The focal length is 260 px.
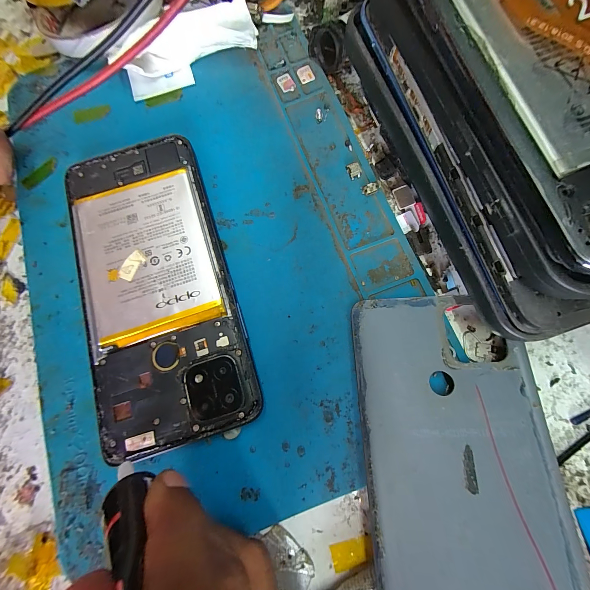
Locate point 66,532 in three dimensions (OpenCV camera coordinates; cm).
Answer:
(-9.9, 10.3, 11.2)

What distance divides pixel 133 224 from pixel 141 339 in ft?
0.203

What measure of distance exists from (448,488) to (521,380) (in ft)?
0.178

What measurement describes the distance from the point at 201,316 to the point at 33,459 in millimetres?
102

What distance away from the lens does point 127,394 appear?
11.8cm

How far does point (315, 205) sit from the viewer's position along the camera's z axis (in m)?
0.143

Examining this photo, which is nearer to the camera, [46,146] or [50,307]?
[50,307]

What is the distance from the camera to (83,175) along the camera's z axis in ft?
0.482

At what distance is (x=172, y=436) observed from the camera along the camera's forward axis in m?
0.113

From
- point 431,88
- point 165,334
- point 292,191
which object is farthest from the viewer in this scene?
point 292,191

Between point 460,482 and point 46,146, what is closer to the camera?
point 460,482

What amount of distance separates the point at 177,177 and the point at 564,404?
221 millimetres

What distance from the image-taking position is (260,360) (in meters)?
0.126

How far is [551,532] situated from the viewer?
95mm

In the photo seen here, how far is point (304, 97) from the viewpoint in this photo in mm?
161

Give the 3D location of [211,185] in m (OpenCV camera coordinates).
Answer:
(-0.048, -0.063, 0.149)

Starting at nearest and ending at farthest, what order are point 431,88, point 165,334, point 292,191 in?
point 431,88 < point 165,334 < point 292,191

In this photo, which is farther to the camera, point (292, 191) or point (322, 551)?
point (292, 191)

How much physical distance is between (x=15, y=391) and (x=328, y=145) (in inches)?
8.28

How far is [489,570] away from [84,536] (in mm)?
163

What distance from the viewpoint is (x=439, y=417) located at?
109 mm

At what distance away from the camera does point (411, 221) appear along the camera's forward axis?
13.8 cm

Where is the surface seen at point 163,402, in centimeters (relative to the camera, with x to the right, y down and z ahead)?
(-5.9, 4.8, 11.7)
